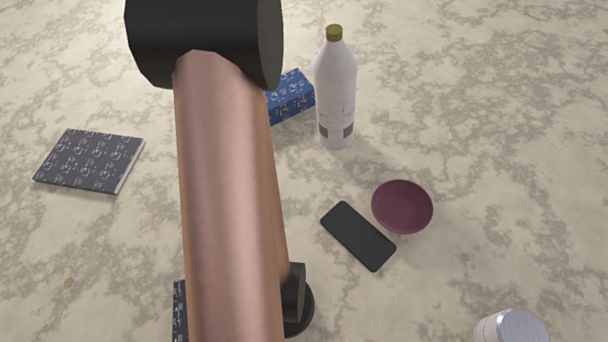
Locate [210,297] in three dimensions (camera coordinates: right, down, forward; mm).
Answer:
(-60, 82, 217)

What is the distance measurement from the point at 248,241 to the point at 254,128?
0.261 ft

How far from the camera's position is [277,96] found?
2.819 ft

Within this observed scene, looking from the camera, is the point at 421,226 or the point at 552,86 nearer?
the point at 421,226

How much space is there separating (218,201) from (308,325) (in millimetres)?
486

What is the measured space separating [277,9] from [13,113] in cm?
112.5

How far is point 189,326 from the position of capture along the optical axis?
23.1 centimetres

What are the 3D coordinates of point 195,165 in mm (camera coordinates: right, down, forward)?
(-73, -4, 227)

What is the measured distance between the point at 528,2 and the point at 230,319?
1283mm

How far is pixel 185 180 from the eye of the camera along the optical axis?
0.757 ft

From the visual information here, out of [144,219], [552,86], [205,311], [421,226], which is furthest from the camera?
[552,86]

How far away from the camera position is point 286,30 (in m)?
1.09

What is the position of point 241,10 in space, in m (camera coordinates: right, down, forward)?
(-0.041, -0.105, 0.219)

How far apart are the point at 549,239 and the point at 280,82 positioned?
2.290 ft

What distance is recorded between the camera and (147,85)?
1015mm

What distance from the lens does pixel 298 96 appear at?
853 mm

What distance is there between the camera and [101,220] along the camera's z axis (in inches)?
31.09

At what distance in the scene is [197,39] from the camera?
22.9 cm

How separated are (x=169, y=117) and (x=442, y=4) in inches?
36.21

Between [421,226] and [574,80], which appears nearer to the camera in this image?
[421,226]

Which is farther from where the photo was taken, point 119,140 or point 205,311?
point 119,140

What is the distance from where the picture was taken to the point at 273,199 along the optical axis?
1.202 ft

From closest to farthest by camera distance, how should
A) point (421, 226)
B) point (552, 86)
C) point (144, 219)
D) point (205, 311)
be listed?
point (205, 311) → point (421, 226) → point (144, 219) → point (552, 86)
